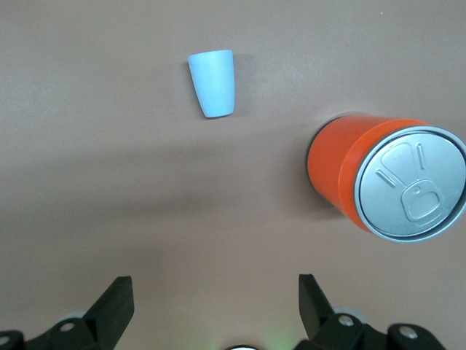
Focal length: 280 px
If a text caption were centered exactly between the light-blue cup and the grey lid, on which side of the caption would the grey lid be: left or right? Right.
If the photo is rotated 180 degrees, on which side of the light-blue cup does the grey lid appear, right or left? Left.
